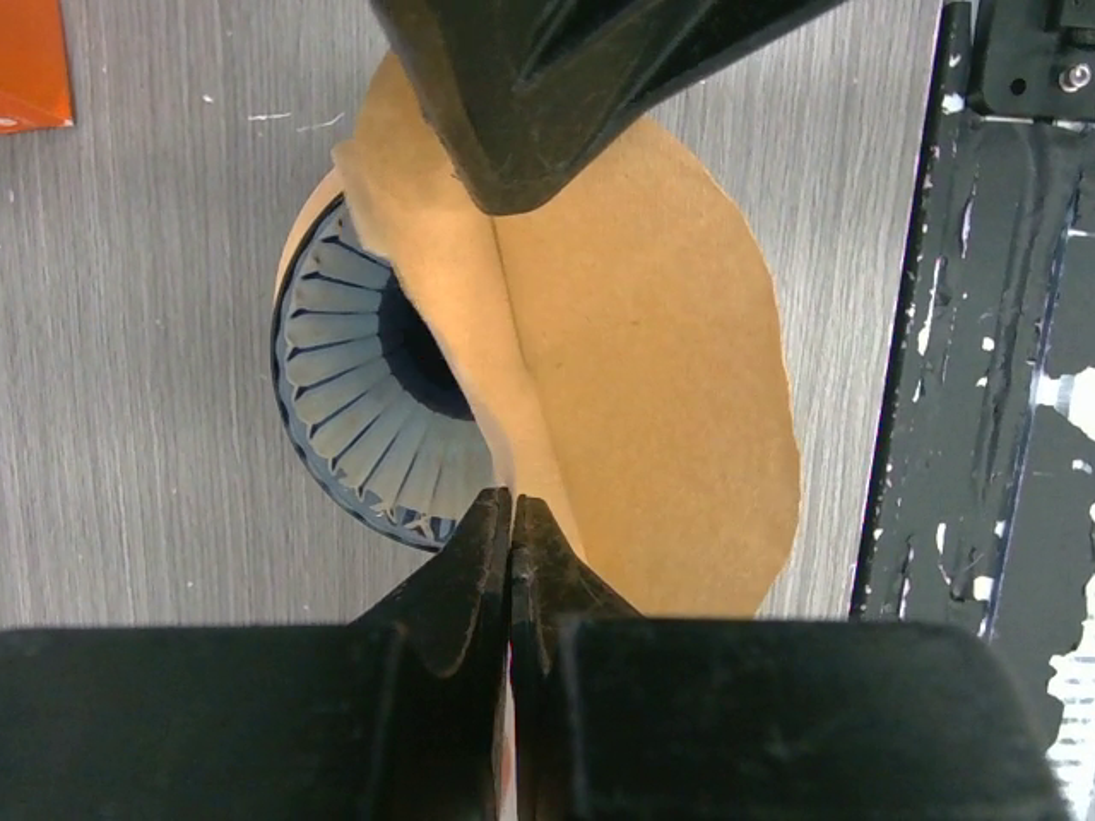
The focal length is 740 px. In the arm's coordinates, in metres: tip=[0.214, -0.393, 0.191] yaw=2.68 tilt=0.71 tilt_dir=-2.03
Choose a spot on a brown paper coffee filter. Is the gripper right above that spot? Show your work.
Brown paper coffee filter: pixel (592, 300)
Spot straight below the gripper: (513, 393)
Gap right in the image ≈ 0.017 m
Gap up in the image ≈ 0.041 m
Image right, in the arm's axes = (cos(yaw), sin(yaw)) = (cos(2.68), sin(2.68)) = (-0.895, 0.445)
Image up, in the arm's axes = (-sin(yaw), cos(yaw)) = (-0.445, -0.895)
Move = gap right × image right + gap up × image up = 0.017 × (-0.895, 0.445) + 0.041 × (-0.445, -0.895) = (-0.033, -0.029) m
Target = tip + move = (0.214, -0.393) + (-0.033, -0.029) = (0.181, -0.422) m
Distance to move = √((-0.033)² + (-0.029)²) = 0.044 m
Lined up (within 0.02 m)? 0.044 ≥ 0.02, so no
